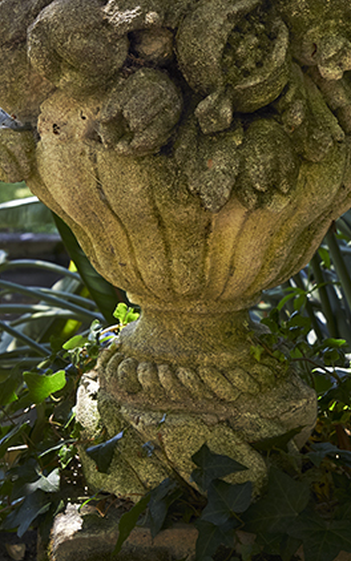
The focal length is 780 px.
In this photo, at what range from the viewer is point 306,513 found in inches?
37.9

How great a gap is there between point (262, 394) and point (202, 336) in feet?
0.37

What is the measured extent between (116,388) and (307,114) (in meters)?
0.47

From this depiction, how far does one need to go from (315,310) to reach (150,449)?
1.17 metres

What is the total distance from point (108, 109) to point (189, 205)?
0.15 meters

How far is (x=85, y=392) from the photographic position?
46.5 inches

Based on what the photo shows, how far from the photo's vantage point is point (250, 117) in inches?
36.2

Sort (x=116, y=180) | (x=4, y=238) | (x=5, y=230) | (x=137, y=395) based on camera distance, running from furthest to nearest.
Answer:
(x=5, y=230) → (x=4, y=238) → (x=137, y=395) → (x=116, y=180)

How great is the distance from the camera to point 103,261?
41.9 inches

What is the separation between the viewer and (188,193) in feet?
2.97

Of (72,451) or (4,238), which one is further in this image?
(4,238)

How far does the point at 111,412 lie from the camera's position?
3.60 feet

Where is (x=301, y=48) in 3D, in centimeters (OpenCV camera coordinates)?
(15, -28, 92)

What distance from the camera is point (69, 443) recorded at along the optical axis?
1.14 m

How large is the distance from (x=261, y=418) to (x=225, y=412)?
0.16ft

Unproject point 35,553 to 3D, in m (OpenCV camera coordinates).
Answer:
(-0.22, 0.43, 1.31)

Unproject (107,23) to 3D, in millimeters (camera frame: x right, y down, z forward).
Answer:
(-80, -297, 877)

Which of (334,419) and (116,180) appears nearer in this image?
(116,180)

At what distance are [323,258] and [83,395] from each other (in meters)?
1.09

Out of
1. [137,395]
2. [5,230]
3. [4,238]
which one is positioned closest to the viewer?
[137,395]

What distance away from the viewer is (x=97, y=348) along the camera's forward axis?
134 centimetres

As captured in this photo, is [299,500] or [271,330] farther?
[271,330]

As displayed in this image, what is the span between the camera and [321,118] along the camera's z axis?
0.92 meters
